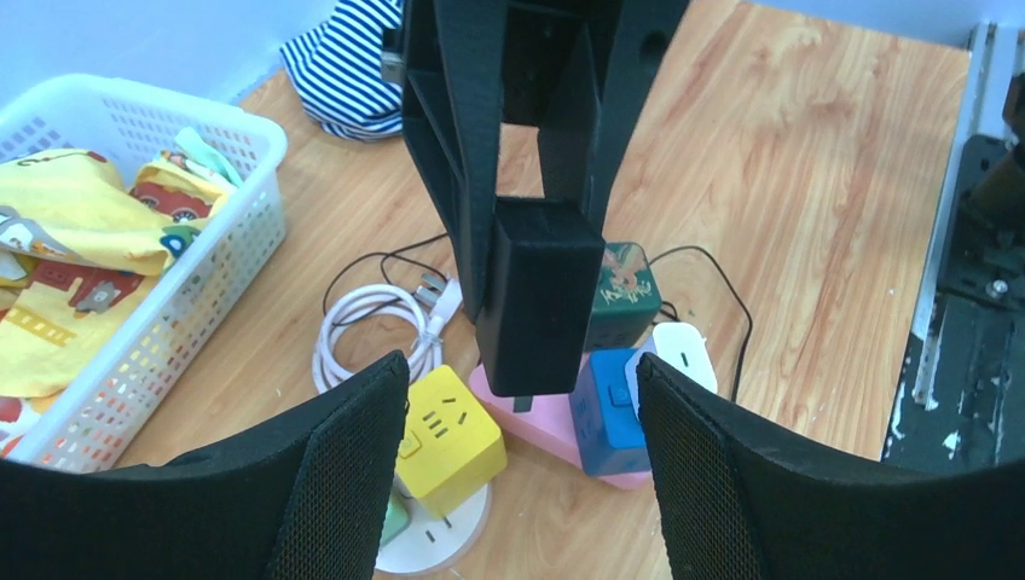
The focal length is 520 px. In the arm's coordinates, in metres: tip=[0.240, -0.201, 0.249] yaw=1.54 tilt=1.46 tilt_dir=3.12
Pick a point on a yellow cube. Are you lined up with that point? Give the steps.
Yellow cube: pixel (450, 459)
Spot straight below the gripper: (519, 360)
Offset right in the image ~ -0.052 m
Offset up in the image ~ 0.015 m, ignoring height (the point only appears below the landing spot because of the viewpoint)
Image right, in the arm's axes = (cos(yaw), sin(yaw)) = (cos(1.54), sin(1.54)) = (0.031, 1.000)
Image up, in the arm's axes = (-sin(yaw), cos(yaw)) = (-1.000, 0.031)
Move = offset right * image right + offset up * image up = -0.052 * (0.031, 1.000) + 0.015 * (-1.000, 0.031) = (-0.017, -0.052) m
Target = tip + move = (0.240, -0.201) + (-0.017, -0.052) = (0.223, -0.253) m
Distance to move = sqrt((-0.017)**2 + (-0.052)**2) = 0.055 m
Lined up (within 0.02 m)? 0.055 >= 0.02, so no
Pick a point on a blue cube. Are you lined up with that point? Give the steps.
Blue cube: pixel (607, 425)
Spot straight below the gripper: (519, 360)
Offset right in the image ~ 0.034 m
Offset up in the image ~ 0.031 m, ignoring height (the point only appears below the landing spot because of the viewpoint)
Image right, in the arm's axes = (cos(yaw), sin(yaw)) = (cos(1.54), sin(1.54)) = (0.031, 1.000)
Image up, in the arm's axes = (-sin(yaw), cos(yaw)) = (-1.000, 0.031)
Move = offset right * image right + offset up * image up = 0.034 * (0.031, 1.000) + 0.031 * (-1.000, 0.031) = (-0.030, 0.035) m
Target = tip + move = (0.240, -0.201) + (-0.030, 0.035) = (0.210, -0.166) m
Distance to move = sqrt((-0.030)**2 + 0.035**2) = 0.046 m
Lined up (within 0.02 m)? 0.046 >= 0.02, so no
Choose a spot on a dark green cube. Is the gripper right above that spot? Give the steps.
Dark green cube: pixel (627, 299)
Spot straight below the gripper: (519, 360)
Offset right in the image ~ 0.052 m
Offset up in the image ~ 0.115 m
Image right, in the arm's axes = (cos(yaw), sin(yaw)) = (cos(1.54), sin(1.54)) = (0.031, 1.000)
Image up, in the arm's axes = (-sin(yaw), cos(yaw)) = (-1.000, 0.031)
Move = offset right * image right + offset up * image up = 0.052 * (0.031, 1.000) + 0.115 * (-1.000, 0.031) = (-0.113, 0.056) m
Target = tip + move = (0.240, -0.201) + (-0.113, 0.056) = (0.127, -0.145) m
Distance to move = sqrt((-0.113)**2 + 0.056**2) = 0.126 m
Lined up (within 0.02 m)? 0.126 >= 0.02, so no
